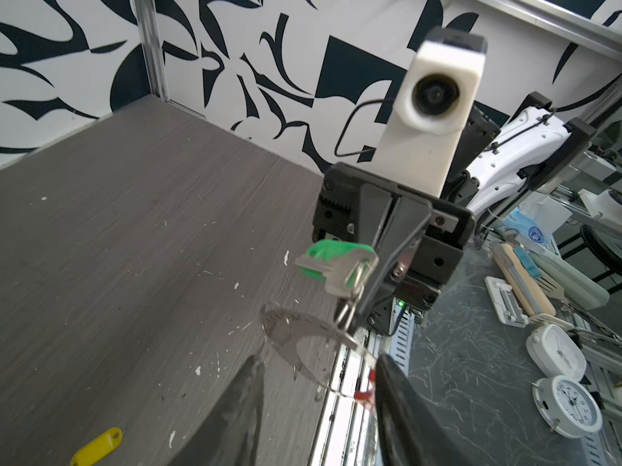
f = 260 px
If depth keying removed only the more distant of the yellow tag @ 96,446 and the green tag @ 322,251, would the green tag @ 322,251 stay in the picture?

Yes

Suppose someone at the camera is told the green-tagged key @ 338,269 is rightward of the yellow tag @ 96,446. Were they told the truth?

Yes

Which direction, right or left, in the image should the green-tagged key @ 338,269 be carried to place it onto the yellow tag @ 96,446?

Left

